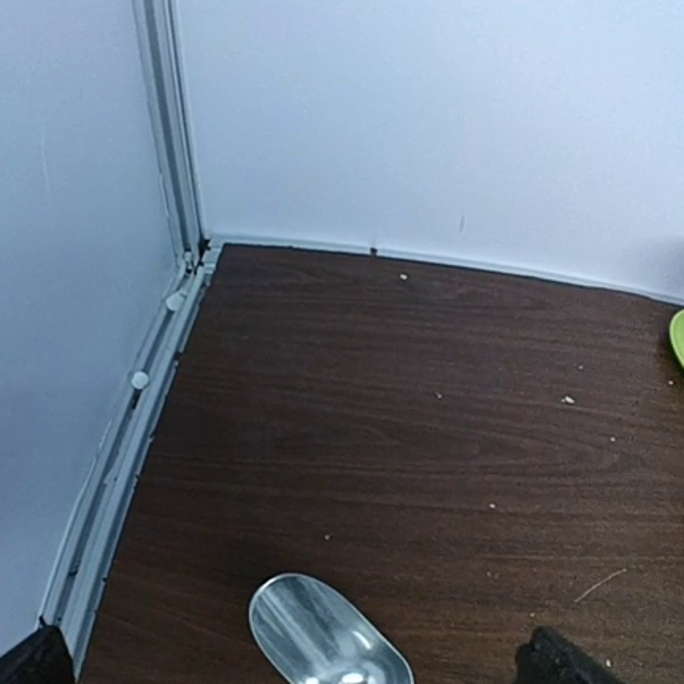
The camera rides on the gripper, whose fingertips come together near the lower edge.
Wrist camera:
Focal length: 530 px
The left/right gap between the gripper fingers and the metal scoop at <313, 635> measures 1 centimetre to the right.
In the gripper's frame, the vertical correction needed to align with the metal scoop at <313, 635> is 0.159 m down.
